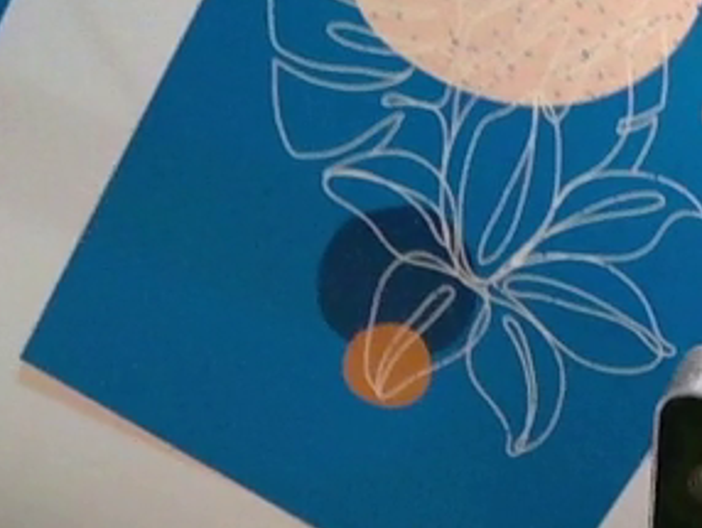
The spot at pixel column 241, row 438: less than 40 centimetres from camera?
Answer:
no
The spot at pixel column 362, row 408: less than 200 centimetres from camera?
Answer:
yes
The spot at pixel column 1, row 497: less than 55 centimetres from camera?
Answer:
no
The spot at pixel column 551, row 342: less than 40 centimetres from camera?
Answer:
no
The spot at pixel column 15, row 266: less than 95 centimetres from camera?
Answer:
yes
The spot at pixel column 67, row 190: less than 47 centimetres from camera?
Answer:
no
